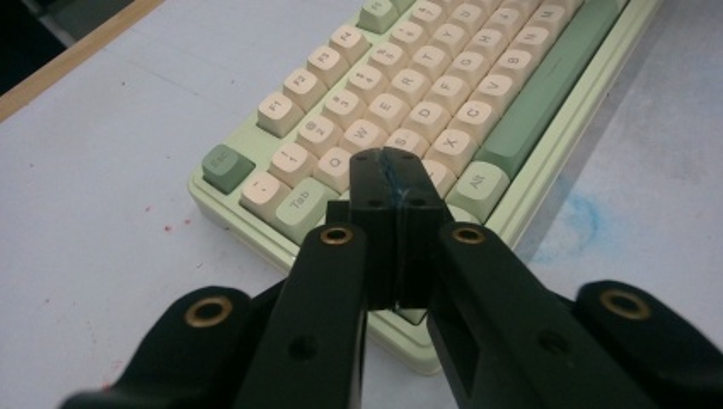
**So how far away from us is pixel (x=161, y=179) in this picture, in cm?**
around 22.8 cm

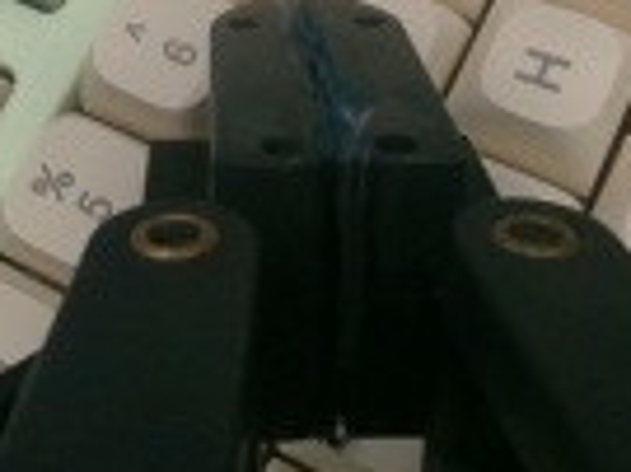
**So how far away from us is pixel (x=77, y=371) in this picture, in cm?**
around 6.4 cm

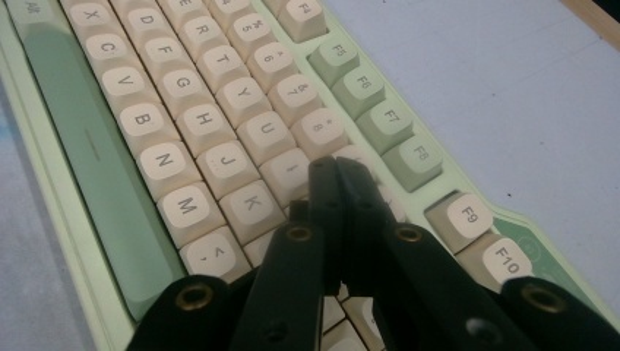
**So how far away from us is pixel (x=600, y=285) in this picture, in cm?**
around 15.8 cm

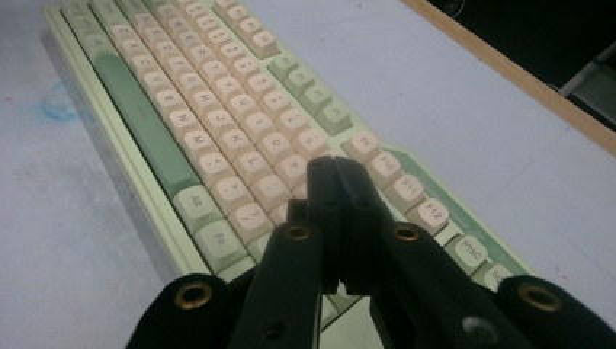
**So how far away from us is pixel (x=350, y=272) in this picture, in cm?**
around 8.0 cm

